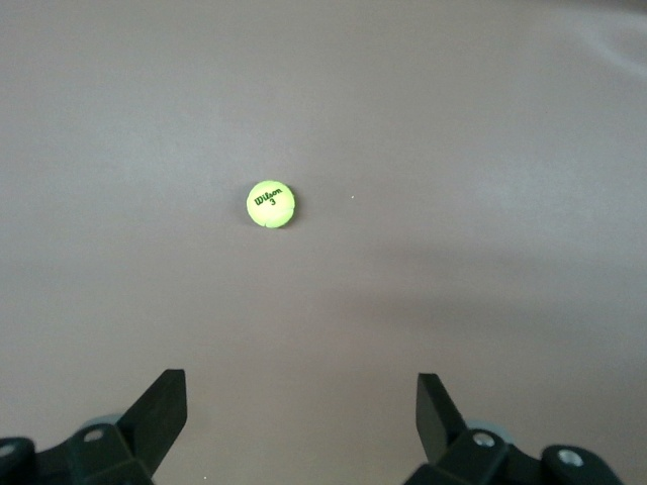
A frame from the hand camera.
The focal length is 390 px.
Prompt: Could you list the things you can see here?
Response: tennis ball, two black gripper fingers, grey surface

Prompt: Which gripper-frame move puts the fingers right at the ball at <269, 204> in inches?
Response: left 2.8 inches, then up 3.4 inches, then forward 15.4 inches

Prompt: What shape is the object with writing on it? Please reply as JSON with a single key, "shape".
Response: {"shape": "sphere"}

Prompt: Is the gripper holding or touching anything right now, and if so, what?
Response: No, the gripper is open and isn't holding or touching any object.

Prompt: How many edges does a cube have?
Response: 12 edges

